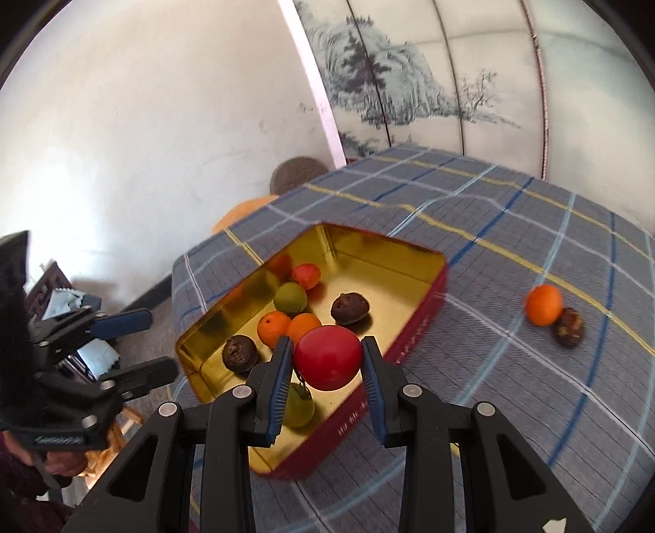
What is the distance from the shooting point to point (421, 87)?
2.896 feet

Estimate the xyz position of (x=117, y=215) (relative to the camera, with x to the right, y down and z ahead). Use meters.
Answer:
(-1.329, -0.404, 1.152)

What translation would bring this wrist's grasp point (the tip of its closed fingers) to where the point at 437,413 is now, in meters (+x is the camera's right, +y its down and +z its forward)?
(0.034, 0.006, -0.063)

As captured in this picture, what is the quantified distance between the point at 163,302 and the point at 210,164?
3.346 feet

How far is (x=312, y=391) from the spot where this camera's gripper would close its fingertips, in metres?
0.097

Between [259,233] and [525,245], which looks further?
[259,233]

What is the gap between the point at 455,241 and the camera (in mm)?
295

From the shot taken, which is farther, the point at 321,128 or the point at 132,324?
the point at 321,128

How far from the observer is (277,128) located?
57.90 inches

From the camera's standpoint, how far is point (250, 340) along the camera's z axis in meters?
0.238

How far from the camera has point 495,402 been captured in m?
0.147

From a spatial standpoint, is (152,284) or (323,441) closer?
(323,441)

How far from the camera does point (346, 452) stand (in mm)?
156

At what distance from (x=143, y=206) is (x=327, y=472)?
1.701 m

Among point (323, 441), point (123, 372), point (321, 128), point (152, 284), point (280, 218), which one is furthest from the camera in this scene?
point (321, 128)

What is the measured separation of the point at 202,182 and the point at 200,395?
1571 mm

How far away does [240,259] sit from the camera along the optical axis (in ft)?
1.274

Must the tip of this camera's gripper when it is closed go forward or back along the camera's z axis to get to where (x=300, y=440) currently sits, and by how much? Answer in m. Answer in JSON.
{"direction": "forward", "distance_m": 0.042}

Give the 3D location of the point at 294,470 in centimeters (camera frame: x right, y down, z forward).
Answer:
(-2.1, 12.5, 13.0)

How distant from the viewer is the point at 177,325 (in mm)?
312

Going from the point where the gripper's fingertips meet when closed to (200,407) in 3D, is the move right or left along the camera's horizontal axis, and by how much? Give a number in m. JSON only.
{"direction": "left", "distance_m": 0.047}

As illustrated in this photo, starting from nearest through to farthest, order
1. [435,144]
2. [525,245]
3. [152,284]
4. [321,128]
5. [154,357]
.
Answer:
1. [525,245]
2. [435,144]
3. [154,357]
4. [152,284]
5. [321,128]

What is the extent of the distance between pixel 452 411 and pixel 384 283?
207 millimetres

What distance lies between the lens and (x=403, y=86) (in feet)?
3.123

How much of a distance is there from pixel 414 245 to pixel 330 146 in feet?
5.854

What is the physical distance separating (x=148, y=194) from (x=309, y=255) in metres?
1.499

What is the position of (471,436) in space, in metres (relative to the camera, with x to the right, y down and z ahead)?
(0.047, 0.051, 0.060)
